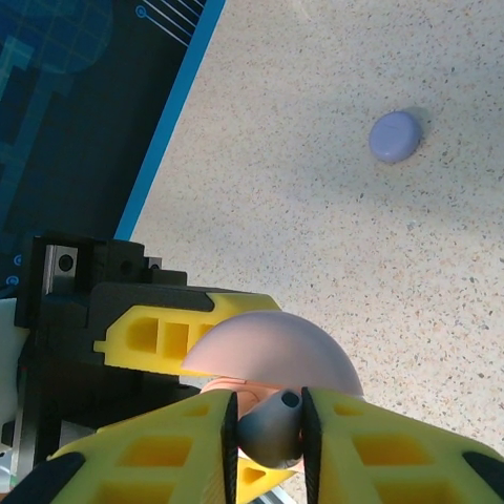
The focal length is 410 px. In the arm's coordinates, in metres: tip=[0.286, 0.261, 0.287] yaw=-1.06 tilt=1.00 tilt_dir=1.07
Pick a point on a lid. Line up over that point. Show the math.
Lid: at (273, 352)
Going straight down, the gripper lands at: (270, 408)
Error right in the picture ≈ -0.009 m
Error up in the picture ≈ 0.014 m
Picture right, in the arm's axes = (cos(yaw), sin(yaw)) = (cos(-1.06), sin(-1.06)) = (0.489, -0.872)
Picture up, in the arm's axes = (-sin(yaw), cos(yaw)) = (0.872, 0.489)
Move = error right × picture right + error up × picture up = -0.009 × (0.489, -0.872) + 0.014 × (0.872, 0.489) = (0.008, 0.015) m
New position = tip + move = (0.286, 0.261) + (0.008, 0.015) = (0.294, 0.276) m
Distance to move = √(0.008² + 0.015²) = 0.017 m
Lined up before the move (within 0.02 m)? 0.017 < 0.02, so yes
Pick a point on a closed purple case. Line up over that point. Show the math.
Closed purple case: at (395, 137)
Going straight down, the gripper lands at: (270, 408)
Error right in the picture ≈ -0.052 m (as if seen from straight overhead; perspective puts the point's pixel right of the landing spot)
Error up in the picture ≈ 0.233 m
Picture right, in the arm's axes = (cos(yaw), sin(yaw)) = (cos(-1.06), sin(-1.06)) = (0.489, -0.872)
Picture up, in the arm's axes = (-sin(yaw), cos(yaw)) = (0.872, 0.489)
Move = error right × picture right + error up × picture up = -0.052 × (0.489, -0.872) + 0.233 × (0.872, 0.489) = (0.178, 0.159) m
New position = tip + move = (0.286, 0.261) + (0.178, 0.159) = (0.464, 0.420) m
Distance to move = √(0.178² + 0.159²) = 0.239 m
Lined up before the move (within 0.02 m)? 0.239 ≥ 0.02, so no
